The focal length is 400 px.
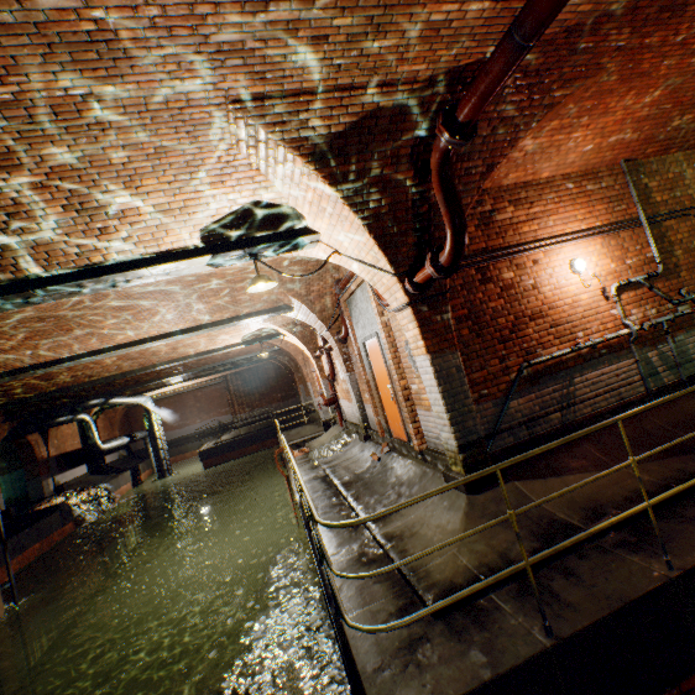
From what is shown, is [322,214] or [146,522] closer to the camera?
[322,214]

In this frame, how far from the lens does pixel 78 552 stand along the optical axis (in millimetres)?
18559

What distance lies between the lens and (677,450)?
5100 millimetres

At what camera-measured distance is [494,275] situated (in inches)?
231

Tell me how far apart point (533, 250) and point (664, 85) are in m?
2.53

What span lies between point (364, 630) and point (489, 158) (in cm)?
498

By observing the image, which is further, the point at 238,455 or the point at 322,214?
the point at 238,455

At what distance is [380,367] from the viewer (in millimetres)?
8036

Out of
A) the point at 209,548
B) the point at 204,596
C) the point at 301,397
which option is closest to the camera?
the point at 204,596

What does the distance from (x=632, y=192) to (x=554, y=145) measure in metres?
2.12

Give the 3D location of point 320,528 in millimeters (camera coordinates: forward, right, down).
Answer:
(6615, -422, 2939)

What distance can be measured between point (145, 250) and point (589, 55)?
5394 millimetres

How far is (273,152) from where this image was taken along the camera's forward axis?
3889 mm

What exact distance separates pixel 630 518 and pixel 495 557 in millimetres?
1532

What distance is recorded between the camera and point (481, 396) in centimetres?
562

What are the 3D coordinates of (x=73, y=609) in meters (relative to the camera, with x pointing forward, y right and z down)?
(17.16, -11.30, 10.77)

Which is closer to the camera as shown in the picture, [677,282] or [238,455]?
[677,282]

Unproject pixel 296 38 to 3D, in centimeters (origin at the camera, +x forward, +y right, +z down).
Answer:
(277, -37, -223)

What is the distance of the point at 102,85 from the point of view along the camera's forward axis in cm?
275

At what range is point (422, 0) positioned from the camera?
2693 mm

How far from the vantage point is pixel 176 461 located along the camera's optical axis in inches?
1373

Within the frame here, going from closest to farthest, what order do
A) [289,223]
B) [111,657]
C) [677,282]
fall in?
[289,223]
[677,282]
[111,657]

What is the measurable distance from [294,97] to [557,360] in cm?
505
